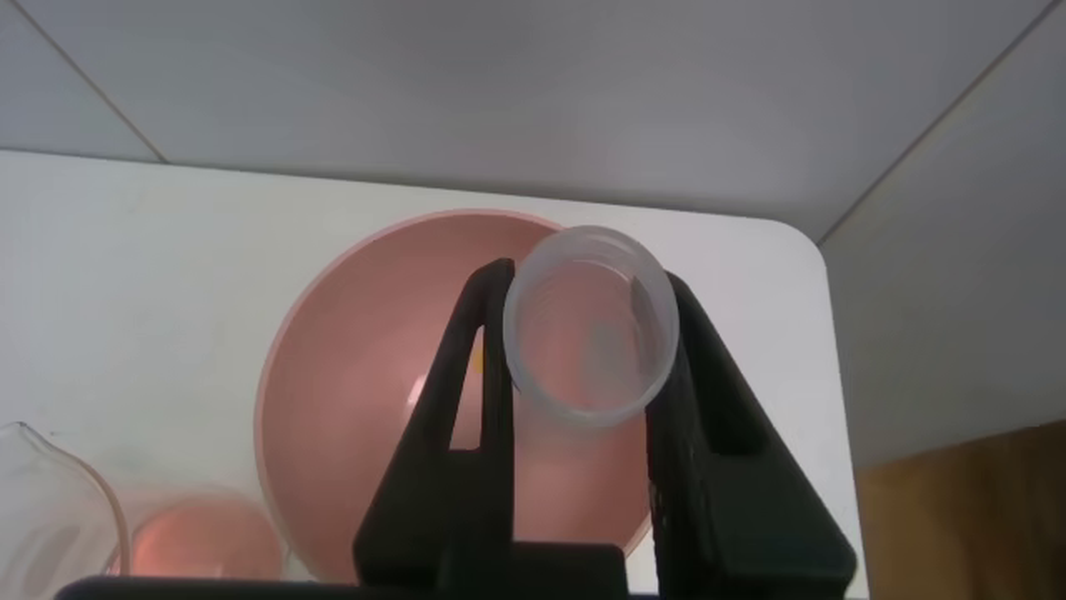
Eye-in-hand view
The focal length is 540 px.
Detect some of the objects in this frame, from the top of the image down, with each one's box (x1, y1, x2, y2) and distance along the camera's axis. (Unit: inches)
pink plate: [255, 212, 648, 582]; 8.9 in
clear glass pitcher: [0, 423, 283, 600]; 9.4 in

